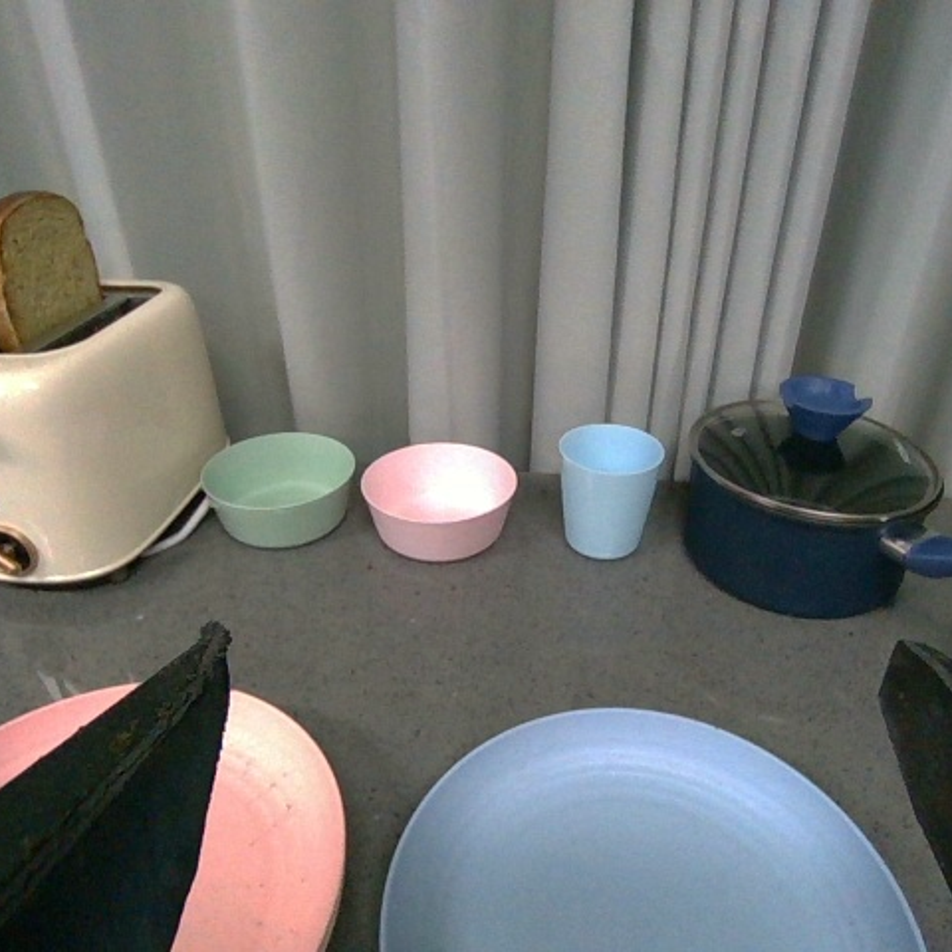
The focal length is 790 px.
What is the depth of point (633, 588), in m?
0.557
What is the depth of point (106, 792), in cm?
7.2
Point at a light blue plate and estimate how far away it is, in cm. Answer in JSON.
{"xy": [645, 843], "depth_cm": 38.0}
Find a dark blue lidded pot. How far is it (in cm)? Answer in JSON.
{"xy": [810, 508], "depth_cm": 48.9}
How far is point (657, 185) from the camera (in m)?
0.539
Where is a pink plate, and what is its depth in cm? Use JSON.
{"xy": [276, 835], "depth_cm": 37.2}
